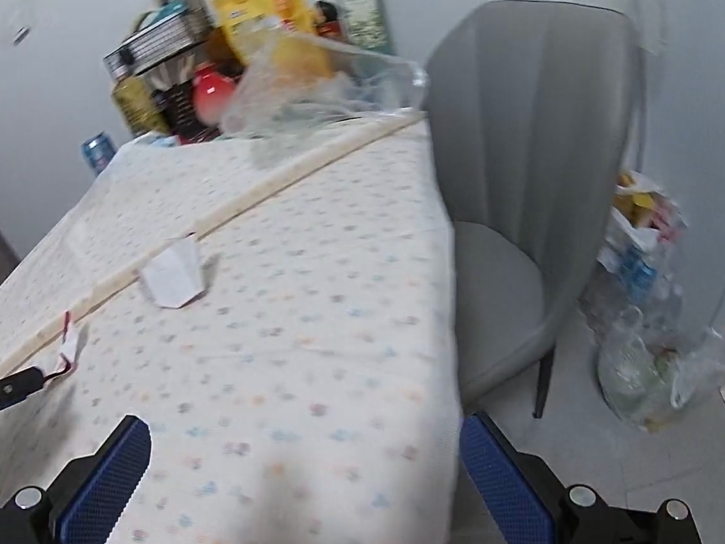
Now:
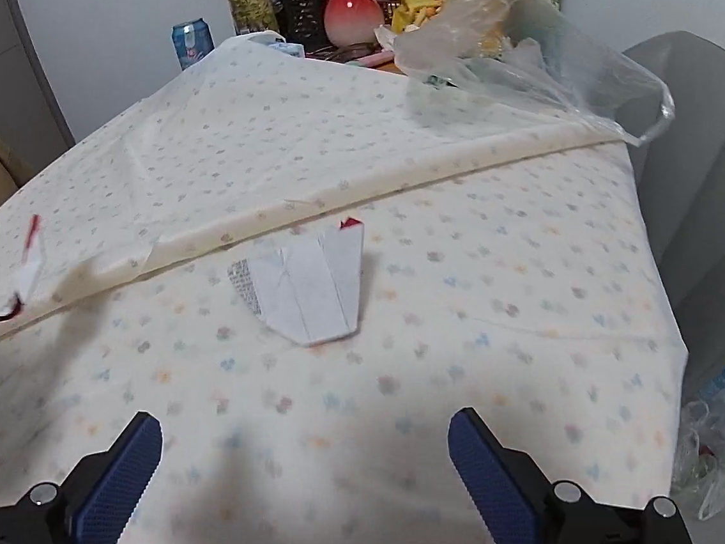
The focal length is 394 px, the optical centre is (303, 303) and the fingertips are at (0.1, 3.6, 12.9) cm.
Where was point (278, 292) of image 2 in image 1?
[158, 282]
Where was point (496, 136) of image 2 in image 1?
[301, 156]
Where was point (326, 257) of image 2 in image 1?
[178, 255]
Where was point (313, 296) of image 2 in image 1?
[176, 278]
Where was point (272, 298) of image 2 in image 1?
[157, 288]
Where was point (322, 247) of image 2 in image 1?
[175, 251]
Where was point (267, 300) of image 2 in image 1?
[155, 289]
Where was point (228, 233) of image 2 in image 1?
[136, 268]
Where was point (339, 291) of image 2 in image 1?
[188, 271]
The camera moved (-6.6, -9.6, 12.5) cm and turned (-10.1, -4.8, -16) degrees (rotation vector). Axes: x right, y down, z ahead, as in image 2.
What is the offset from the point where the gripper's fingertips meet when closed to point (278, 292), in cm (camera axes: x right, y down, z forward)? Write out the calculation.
Same point in image 1: (158, 282)
Lens distortion: small
With the camera's turn undone = (158, 282) rotated by (10.1, 4.8, 16) degrees = (211, 178)
Parallax in y = 178 - 292 = -114 px
Pixels from centre = 178 - 303 = -125 px
Depth = (focal length · move down - pixels from centre · move ahead) / parallax = (394 · (-9.6) - (-125) · 12.5) / (-114) = (-3782.4 - (-1562.5)) / (-114) = -2219.9 / (-114) = 19.5 cm
Right of the camera = (x - centre x) · depth / focal length = (278 - 303) · 19.5 / 394 = -1.2 cm
Down from the camera = (y - centre y) · depth / focal length = (292 - 303) · 19.5 / 394 = -0.5 cm
From the fingertips = (right, down, depth) - fingertips = (-1.2, -0.5, 19.5) - (0.1, 3.6, 12.9) = (-1.3, -4.1, 6.6) cm
If I closed now, would that point be between the fingertips? no
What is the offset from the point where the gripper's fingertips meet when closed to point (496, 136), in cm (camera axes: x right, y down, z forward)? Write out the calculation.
Same point in image 1: (301, 156)
Lens distortion: too large to triangulate
Estimated depth ≈ 26.5 cm
Right of the camera ≈ 15.3 cm
Down from the camera ≈ -13.3 cm
From the fingertips = (right, down, depth) - fingertips = (15.3, -13.3, 26.5) - (0.1, 3.6, 12.9) = (15.2, -16.9, 13.6) cm
If I closed now, would that point be between the fingertips? no
